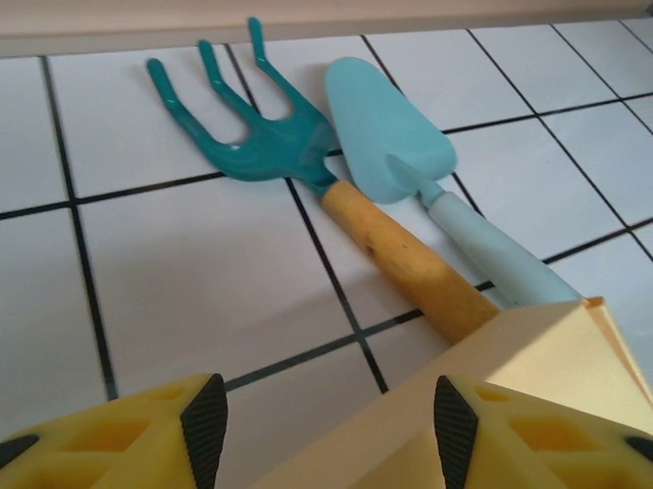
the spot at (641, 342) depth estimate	8.4 inches
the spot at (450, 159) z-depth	9.2 inches
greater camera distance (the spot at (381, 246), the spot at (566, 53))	the spot at (566, 53)
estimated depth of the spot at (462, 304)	6.8 inches
